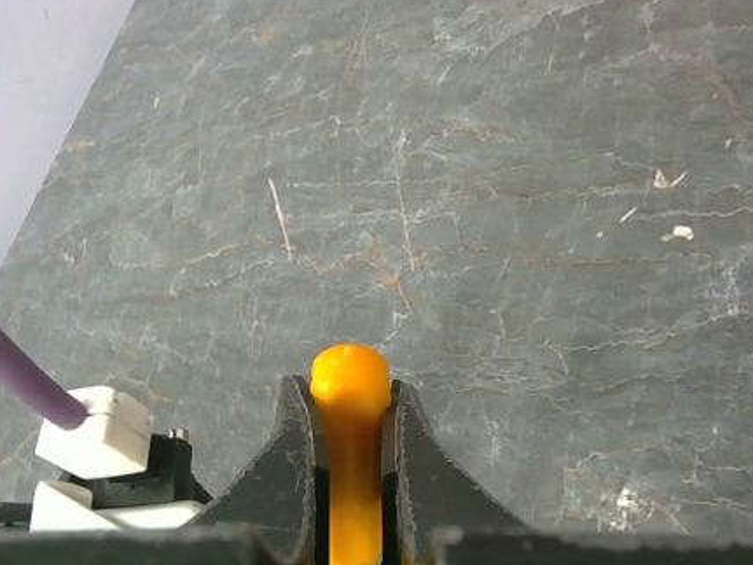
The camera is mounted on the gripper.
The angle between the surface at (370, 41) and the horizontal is 0 degrees.
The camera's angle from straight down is 44 degrees.
